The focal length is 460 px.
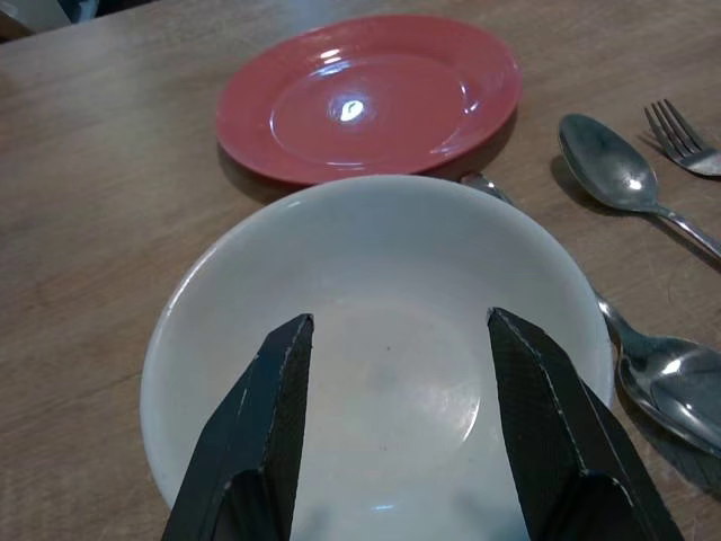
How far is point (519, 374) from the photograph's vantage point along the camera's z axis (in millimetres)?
90

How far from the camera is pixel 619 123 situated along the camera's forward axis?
0.274m

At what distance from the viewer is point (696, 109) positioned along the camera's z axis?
0.888 ft

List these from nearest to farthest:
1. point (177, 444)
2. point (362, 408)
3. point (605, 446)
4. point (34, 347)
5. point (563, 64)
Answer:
point (605, 446) < point (177, 444) < point (362, 408) < point (34, 347) < point (563, 64)

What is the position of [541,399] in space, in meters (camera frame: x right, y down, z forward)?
(0.030, 0.023, 0.079)

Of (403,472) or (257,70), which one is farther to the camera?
(257,70)

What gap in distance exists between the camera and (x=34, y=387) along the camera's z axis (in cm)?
22.2

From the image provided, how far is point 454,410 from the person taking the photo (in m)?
0.179

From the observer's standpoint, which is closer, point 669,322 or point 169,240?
point 669,322

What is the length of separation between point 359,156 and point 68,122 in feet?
0.892

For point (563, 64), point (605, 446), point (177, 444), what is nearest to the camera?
point (605, 446)

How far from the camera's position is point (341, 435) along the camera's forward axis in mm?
183

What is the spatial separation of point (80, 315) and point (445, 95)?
262 millimetres

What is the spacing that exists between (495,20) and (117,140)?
316 mm

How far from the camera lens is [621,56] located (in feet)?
1.030

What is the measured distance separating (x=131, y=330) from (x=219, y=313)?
0.079 metres

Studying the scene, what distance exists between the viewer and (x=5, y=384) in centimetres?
22.5

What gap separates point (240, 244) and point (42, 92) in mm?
378

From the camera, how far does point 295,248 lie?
8.11 inches

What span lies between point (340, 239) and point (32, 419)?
0.166 meters

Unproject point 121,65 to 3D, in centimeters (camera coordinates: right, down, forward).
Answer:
(-23.8, -19.6, 44.1)

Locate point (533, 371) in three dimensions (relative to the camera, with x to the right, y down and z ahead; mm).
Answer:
(30, 19, 83)

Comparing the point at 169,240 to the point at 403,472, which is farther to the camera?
the point at 169,240
